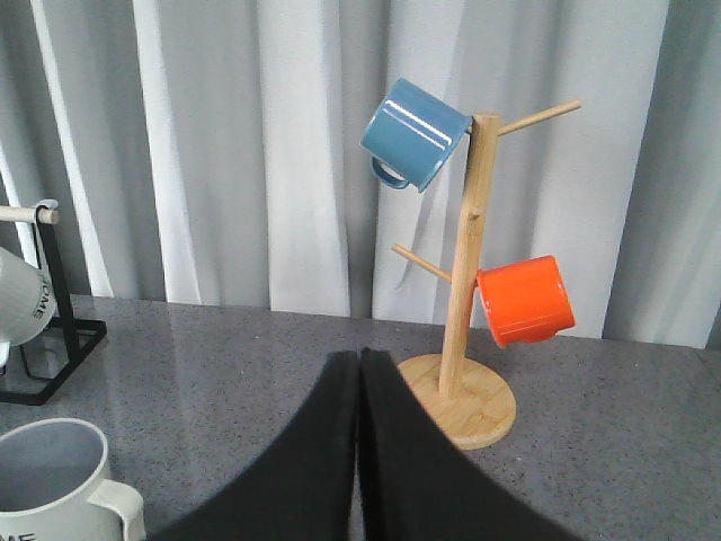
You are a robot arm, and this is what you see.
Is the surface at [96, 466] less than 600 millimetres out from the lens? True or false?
true
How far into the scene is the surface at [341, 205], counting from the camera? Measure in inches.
about 25.4 inches
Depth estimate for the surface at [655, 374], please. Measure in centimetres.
about 61.7 centimetres
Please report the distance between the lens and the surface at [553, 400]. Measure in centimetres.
about 57.2 centimetres
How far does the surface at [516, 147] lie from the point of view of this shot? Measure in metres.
about 0.611 metres
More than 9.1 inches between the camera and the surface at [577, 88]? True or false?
true
